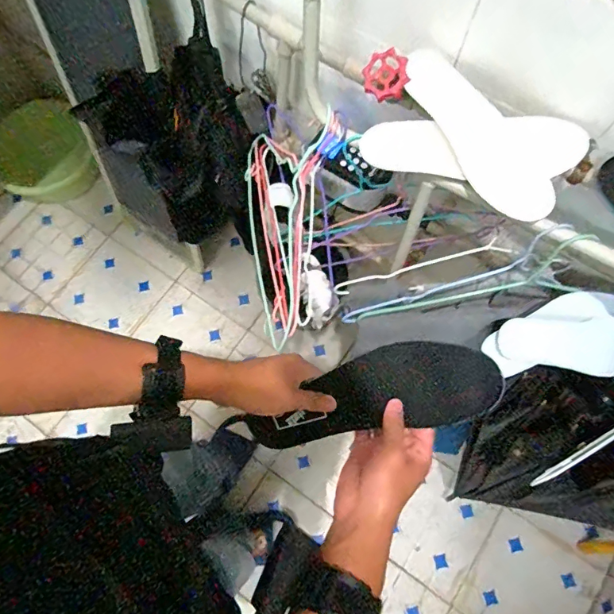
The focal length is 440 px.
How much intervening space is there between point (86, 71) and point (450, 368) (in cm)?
106.8

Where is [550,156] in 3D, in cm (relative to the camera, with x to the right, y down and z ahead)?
(29.1, -18.0, 53.1)

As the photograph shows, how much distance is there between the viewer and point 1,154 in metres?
1.402

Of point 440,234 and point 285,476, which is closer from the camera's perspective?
point 440,234

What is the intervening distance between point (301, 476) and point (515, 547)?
597 mm

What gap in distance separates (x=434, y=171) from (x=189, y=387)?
391mm

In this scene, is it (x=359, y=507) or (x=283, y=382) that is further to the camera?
(x=283, y=382)

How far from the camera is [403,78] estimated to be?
0.533m

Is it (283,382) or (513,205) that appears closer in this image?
(283,382)

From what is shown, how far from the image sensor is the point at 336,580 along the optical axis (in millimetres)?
369

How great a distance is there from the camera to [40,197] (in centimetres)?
146.0

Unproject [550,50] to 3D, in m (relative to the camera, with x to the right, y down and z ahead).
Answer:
(0.264, -0.278, 0.482)

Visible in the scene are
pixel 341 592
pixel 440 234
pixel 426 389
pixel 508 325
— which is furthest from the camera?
pixel 440 234

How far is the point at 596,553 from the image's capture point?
1138 millimetres

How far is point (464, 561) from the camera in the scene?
1.162 meters

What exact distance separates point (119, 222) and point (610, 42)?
1.406 meters

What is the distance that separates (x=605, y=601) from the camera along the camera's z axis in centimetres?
108.7

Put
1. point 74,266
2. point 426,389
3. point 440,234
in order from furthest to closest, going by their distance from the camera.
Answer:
point 74,266 → point 440,234 → point 426,389

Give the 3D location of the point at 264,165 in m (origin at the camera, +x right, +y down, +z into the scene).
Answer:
(-0.075, -0.252, 0.791)

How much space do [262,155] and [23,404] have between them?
0.597 meters

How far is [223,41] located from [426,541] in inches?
49.87

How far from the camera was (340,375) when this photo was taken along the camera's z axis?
1.505ft

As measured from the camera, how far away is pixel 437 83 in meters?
0.559
